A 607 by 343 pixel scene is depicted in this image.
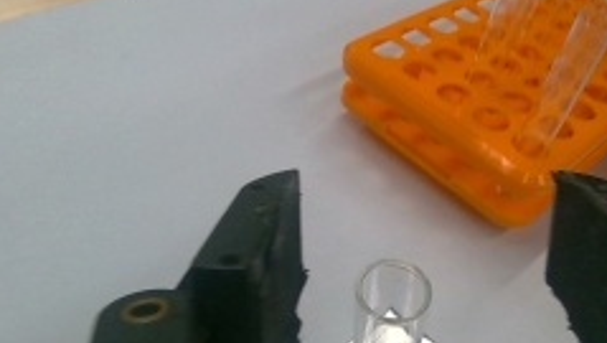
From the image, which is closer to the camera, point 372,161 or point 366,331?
point 366,331

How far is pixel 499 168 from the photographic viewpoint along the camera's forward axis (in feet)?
0.754

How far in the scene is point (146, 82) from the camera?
32.6 centimetres

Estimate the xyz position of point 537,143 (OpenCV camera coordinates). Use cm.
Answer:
(10.1, -1.2, 22.9)

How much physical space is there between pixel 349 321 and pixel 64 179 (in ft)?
0.491

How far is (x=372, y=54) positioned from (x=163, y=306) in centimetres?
22.3

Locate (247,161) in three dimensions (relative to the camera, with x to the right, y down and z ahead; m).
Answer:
(-0.027, -0.005, 0.287)

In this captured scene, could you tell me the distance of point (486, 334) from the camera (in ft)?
0.726

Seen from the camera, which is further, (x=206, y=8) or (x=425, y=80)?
(x=206, y=8)

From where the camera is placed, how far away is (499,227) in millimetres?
263

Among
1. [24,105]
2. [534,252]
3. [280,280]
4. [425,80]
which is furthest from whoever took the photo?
[24,105]

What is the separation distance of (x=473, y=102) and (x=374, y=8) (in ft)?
0.576

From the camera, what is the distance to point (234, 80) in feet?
1.098

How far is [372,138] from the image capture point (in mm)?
304

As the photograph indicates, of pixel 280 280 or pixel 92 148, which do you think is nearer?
pixel 280 280

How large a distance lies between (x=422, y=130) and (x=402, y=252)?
0.064 m

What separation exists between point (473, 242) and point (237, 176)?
12.0cm

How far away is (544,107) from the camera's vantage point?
0.213 m

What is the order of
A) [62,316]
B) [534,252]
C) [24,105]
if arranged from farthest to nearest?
[24,105] > [534,252] > [62,316]

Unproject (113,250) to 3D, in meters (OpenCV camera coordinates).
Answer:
(-0.080, 0.034, 0.243)

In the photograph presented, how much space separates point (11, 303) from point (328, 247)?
128 millimetres

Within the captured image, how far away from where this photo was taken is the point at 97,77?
0.327 meters

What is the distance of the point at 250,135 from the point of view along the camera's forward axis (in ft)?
0.986
